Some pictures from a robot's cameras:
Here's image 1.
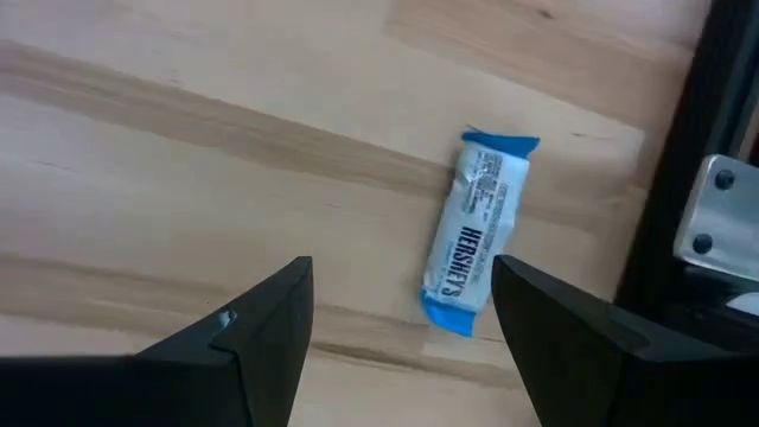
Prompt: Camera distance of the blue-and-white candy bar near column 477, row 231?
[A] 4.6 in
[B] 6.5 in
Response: B

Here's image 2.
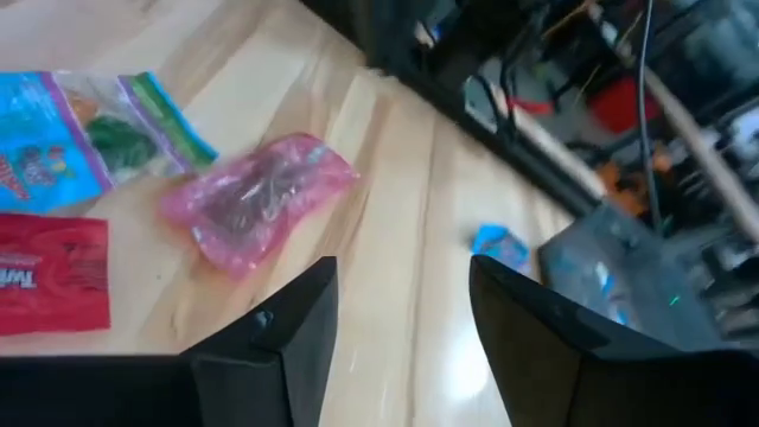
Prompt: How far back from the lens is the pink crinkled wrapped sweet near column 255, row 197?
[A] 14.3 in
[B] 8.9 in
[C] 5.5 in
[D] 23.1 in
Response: B

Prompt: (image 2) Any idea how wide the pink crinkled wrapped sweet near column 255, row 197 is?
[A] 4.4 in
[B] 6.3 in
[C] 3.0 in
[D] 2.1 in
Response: D

